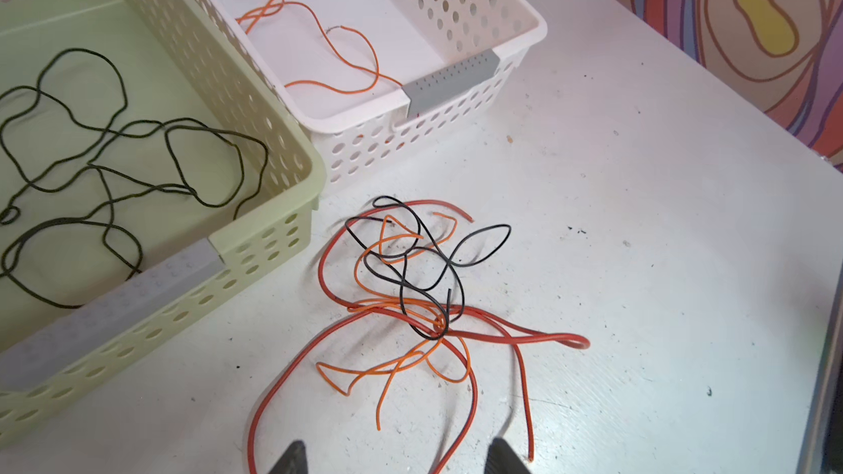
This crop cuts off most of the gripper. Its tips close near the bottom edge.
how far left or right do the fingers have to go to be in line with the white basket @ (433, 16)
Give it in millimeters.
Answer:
Right: 39 millimeters
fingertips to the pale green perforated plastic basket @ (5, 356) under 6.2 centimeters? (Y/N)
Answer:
N
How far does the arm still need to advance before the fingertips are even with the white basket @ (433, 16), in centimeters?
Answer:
33.2 centimeters
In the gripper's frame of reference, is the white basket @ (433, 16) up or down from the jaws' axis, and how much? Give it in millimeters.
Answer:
Up: 143 millimeters
